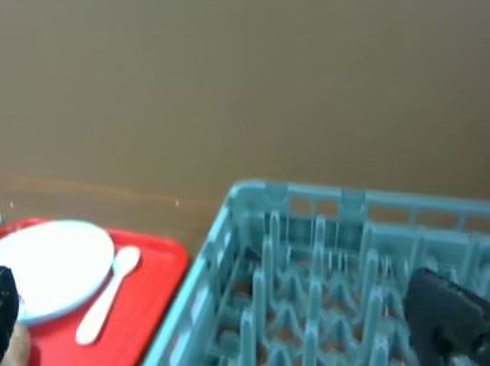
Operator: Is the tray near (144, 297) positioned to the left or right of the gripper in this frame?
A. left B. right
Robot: A
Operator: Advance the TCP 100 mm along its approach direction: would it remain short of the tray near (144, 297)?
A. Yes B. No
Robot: A
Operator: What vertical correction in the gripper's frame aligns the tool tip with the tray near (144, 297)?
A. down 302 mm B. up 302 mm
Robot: A
